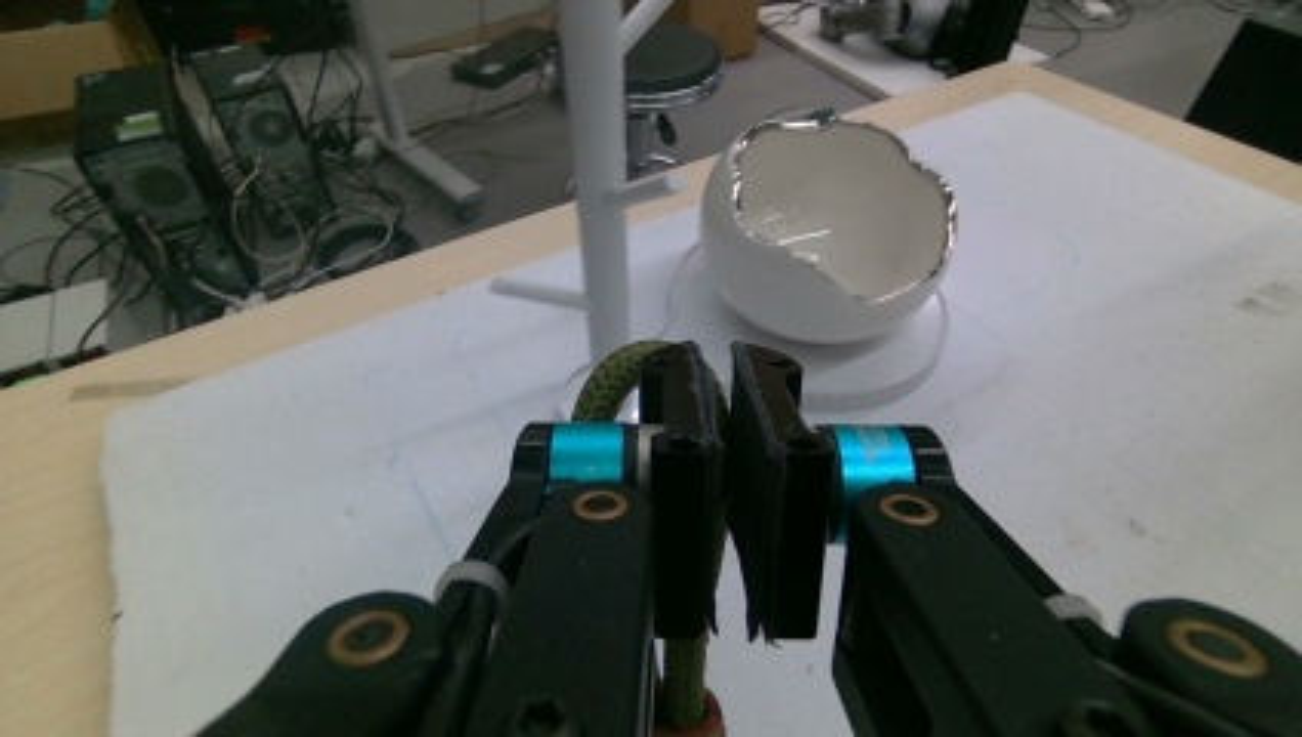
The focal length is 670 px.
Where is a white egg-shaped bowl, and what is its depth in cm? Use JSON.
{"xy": [830, 216], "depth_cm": 39.6}
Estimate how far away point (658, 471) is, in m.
0.081
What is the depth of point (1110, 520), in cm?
31.4
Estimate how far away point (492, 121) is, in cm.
197.7
